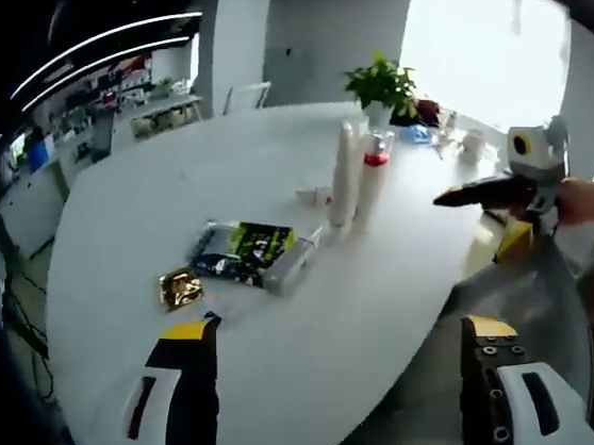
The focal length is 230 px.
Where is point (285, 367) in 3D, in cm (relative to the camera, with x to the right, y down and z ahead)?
(-1.7, 15.0, 19.9)

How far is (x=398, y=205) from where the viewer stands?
1.406 feet

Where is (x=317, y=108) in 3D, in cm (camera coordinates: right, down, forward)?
(10.5, -68.8, 123.2)

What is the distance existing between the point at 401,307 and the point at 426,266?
0.304ft

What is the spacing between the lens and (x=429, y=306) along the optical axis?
247 millimetres

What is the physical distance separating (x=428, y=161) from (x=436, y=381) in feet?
2.273

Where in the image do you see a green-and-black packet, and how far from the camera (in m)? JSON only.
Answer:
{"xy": [245, 251], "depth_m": 0.324}

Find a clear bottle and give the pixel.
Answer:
(292, 266)

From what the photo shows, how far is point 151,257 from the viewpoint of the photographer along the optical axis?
12.24 inches

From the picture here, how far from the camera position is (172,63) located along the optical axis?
3982mm

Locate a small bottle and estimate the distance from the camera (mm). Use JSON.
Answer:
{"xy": [312, 193], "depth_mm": 415}

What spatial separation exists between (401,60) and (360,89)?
1554mm

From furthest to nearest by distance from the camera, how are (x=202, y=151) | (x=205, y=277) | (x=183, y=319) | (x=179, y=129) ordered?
(x=179, y=129)
(x=202, y=151)
(x=205, y=277)
(x=183, y=319)

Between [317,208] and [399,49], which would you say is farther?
[399,49]

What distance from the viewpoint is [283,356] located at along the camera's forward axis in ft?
0.687

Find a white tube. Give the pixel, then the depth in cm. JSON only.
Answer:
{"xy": [345, 174], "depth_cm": 27.2}

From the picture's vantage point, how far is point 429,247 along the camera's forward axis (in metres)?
0.335

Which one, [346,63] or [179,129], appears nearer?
[179,129]

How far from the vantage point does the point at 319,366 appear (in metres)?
0.199

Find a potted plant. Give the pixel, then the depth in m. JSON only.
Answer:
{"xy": [385, 82], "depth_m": 0.815}

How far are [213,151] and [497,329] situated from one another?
0.729m

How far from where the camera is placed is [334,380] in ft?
0.610

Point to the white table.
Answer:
(129, 220)
